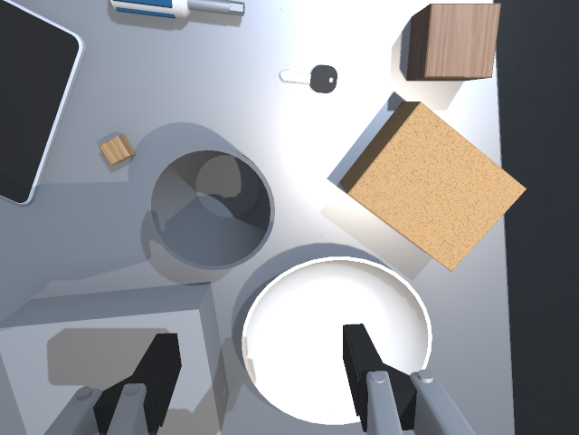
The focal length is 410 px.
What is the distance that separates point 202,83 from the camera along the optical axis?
33.3 cm

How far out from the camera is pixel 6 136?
1.099 feet

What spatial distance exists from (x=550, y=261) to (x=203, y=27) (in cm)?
135.0

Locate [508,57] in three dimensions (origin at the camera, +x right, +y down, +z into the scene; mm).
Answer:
(603, -439, 1138)

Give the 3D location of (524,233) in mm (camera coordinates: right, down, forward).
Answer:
(723, 49, 1274)

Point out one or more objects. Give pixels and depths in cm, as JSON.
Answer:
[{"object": "cup", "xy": [210, 207], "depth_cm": 35.6}, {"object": "box", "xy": [431, 184], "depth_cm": 30.4}, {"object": "cube", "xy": [453, 42], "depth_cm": 28.2}, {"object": "block", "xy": [117, 149], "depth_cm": 32.8}, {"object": "key", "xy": [315, 78], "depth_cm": 32.9}, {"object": "screwdriver", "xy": [178, 7], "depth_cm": 29.9}]

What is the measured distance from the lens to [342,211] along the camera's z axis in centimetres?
36.2

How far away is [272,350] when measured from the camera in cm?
38.2

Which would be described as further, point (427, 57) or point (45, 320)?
point (45, 320)

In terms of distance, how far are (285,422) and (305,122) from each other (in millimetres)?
297

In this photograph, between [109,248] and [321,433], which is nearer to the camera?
[109,248]

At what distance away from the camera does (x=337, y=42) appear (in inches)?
12.80

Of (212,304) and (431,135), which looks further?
(212,304)

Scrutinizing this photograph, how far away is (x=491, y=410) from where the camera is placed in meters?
0.42

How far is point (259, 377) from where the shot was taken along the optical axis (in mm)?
367

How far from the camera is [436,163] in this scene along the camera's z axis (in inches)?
11.82

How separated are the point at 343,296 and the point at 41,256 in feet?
0.90

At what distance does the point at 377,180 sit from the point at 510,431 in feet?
1.05
